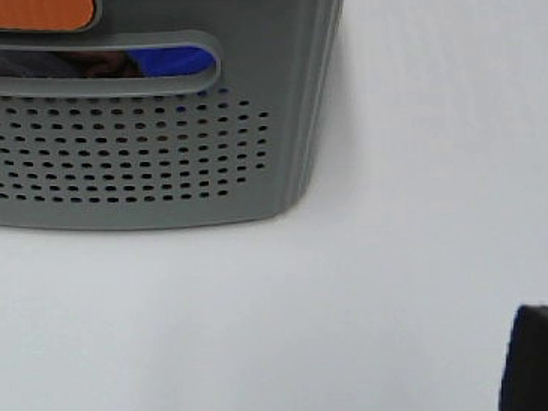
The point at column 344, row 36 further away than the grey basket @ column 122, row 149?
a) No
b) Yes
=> b) Yes
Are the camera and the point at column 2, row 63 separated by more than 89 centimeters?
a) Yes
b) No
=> b) No
